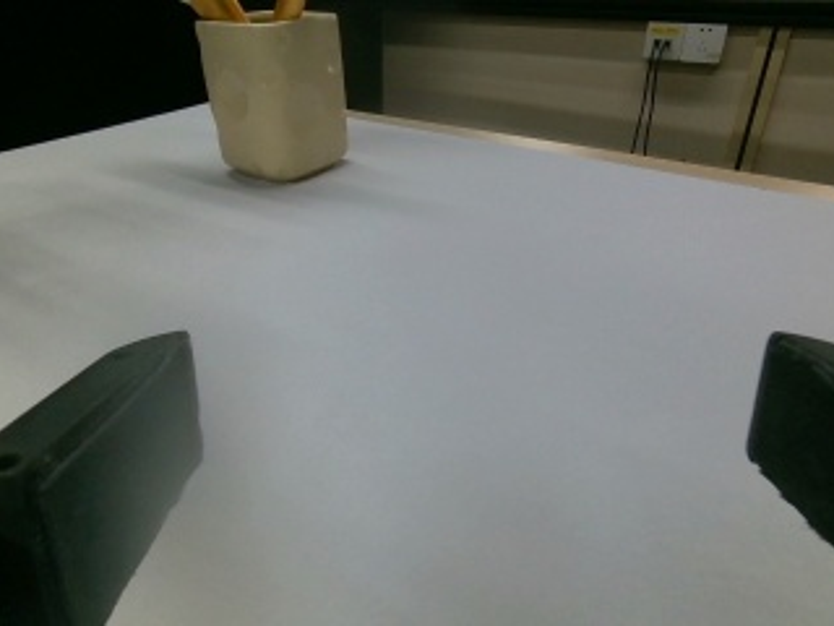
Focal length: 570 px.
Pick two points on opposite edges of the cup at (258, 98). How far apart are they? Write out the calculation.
Physical span: about 9.7 cm
Opposite edges: (211, 106), (342, 85)
Span in pixels = sqrt((342 - 211)^2 + (106 - 85)^2) = 133 px
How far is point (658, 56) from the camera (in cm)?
130.5
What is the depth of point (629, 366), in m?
0.226
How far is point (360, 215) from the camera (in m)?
0.367
